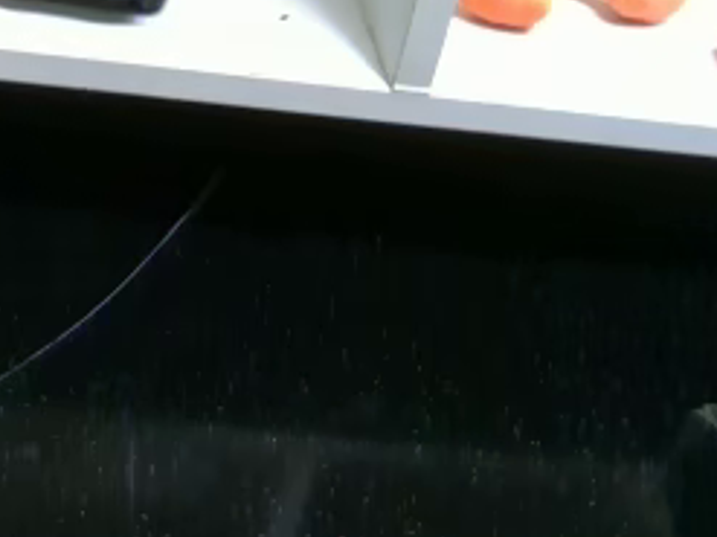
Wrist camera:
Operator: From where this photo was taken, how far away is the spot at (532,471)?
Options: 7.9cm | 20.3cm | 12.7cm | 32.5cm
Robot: 32.5cm
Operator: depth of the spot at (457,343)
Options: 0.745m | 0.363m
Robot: 0.363m
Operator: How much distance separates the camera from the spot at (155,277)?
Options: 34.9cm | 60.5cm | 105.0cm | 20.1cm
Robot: 34.9cm
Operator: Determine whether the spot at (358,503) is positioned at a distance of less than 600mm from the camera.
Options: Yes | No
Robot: Yes
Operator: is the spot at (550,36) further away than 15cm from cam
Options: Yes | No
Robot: Yes
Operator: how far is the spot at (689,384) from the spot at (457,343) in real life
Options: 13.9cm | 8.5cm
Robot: 8.5cm
